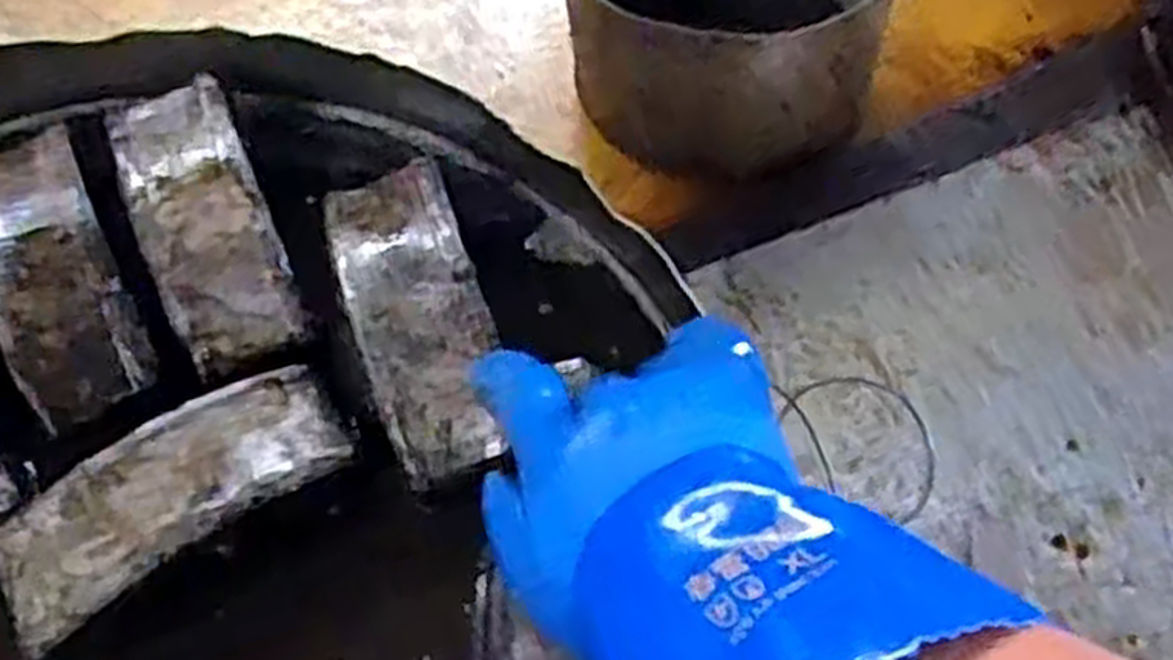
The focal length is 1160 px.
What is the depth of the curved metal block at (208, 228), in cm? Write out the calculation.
Edge pixels: (153, 97), (255, 361)
Actual span ≈ 13.6 cm
Span in pixels = sqrt((255 - 153)^2 + (361 - 97)^2) = 283 px
Depth = focal length * actual span / span in pixels = 1160 * 13.6 / 283 = 55.7 cm
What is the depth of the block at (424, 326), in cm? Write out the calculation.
Edge pixels: (370, 182), (474, 467)
Actual span ≈ 13.8 cm
Span in pixels = sqrt((474 - 370)^2 + (467 - 182)^2) = 303 px
Depth = focal length * actual span / span in pixels = 1160 * 13.8 / 303 = 52.8 cm
